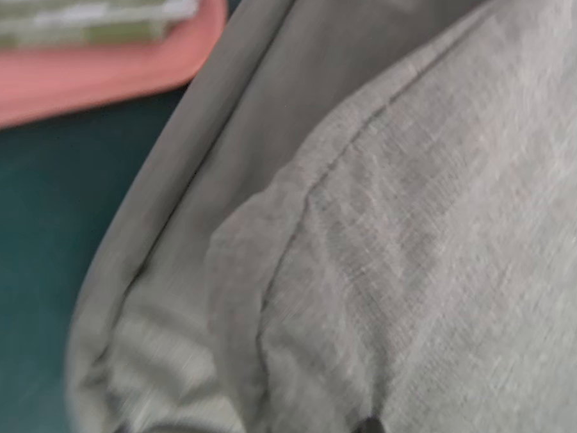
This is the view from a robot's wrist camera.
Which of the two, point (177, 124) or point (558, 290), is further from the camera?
point (177, 124)
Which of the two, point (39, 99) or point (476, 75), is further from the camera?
point (39, 99)
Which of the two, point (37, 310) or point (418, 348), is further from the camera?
point (37, 310)
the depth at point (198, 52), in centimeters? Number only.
19.4
